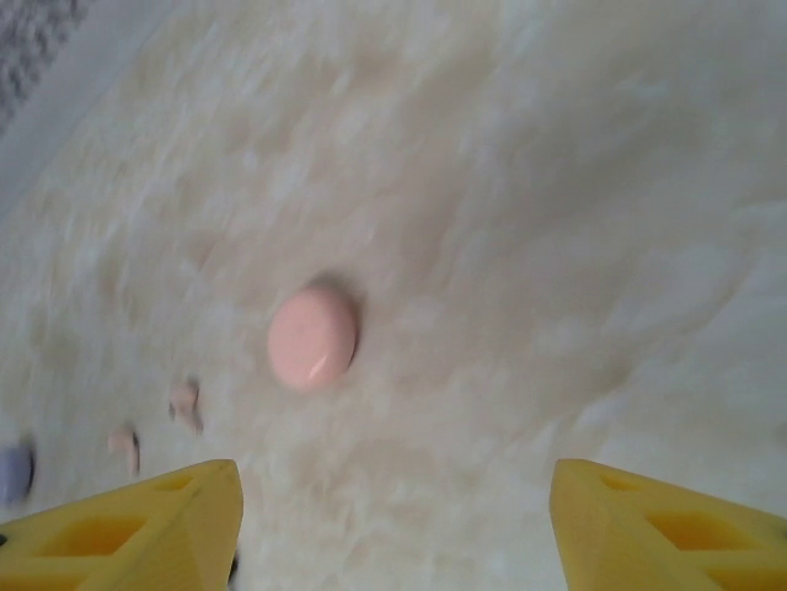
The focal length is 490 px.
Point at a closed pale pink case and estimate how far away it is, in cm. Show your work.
Pixel: (312, 337)
Edges: (313, 282), (313, 389)
Span in the image = 389 - 282 = 107 px
True span ≈ 5.2 cm
Distance from the camera = focal length · true span / span in the image = 490 · 5.2 / 107 = 23.8 cm
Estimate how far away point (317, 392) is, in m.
0.241
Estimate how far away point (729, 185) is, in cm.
15.5
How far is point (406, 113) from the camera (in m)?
0.241
